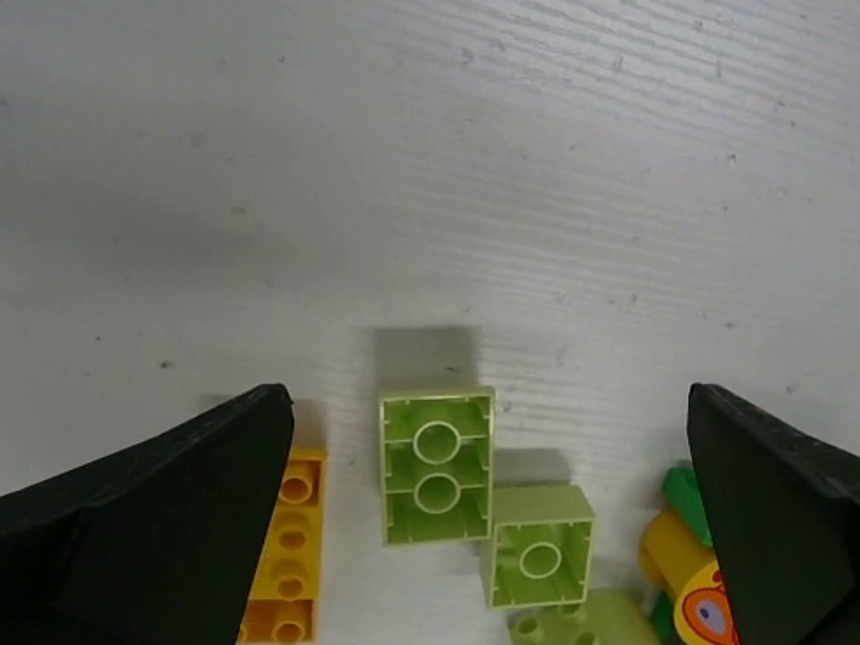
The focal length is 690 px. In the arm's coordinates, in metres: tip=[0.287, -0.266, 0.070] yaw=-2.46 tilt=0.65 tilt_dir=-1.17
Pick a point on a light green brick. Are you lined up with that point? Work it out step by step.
Light green brick: at (535, 565)
Where the gripper would land if it went straight down: (452, 330)
Offset right in the picture ≈ 0.022 m
Offset up in the picture ≈ -0.073 m
Picture right, in the arm's axes = (cos(yaw), sin(yaw)) = (cos(-2.46), sin(-2.46)) = (-0.777, -0.630)
Picture up, in the arm's axes = (-sin(yaw), cos(yaw)) = (0.630, -0.777)
Move = offset right × picture right + offset up × picture up = 0.022 × (-0.777, -0.630) + (-0.073) × (0.630, -0.777) = (-0.063, 0.043) m
New position = tip + move = (0.287, -0.266) + (-0.063, 0.043) = (0.224, -0.223) m
Length of the move = √((-0.063)² + 0.043²) = 0.076 m
Lined up (within 0.02 m)? 0.076 ≥ 0.02, so no
